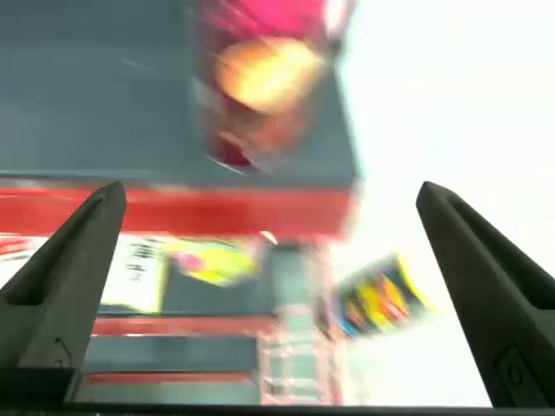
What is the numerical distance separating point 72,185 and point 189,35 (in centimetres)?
16.8

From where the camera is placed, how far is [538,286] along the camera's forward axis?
8.7 cm

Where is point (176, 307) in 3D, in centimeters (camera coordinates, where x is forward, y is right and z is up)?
(61.0, -16.6, -16.4)

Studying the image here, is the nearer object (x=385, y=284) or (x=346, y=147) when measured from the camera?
(x=346, y=147)

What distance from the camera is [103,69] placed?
11.16 inches

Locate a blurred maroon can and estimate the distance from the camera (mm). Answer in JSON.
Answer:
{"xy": [265, 87], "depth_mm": 188}

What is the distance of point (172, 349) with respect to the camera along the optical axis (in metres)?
0.942

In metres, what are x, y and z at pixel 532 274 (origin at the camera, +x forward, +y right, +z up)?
(0.089, 0.055, -0.015)

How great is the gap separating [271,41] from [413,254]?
274 millimetres

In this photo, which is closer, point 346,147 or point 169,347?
point 346,147

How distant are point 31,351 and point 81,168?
0.197m

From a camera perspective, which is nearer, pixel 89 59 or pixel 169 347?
pixel 89 59

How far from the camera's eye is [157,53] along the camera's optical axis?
0.988 feet

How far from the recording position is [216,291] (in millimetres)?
631

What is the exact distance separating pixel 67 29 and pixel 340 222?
273mm

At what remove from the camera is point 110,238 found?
10.4cm

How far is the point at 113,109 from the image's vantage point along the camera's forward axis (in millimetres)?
264

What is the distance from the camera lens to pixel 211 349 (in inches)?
37.57
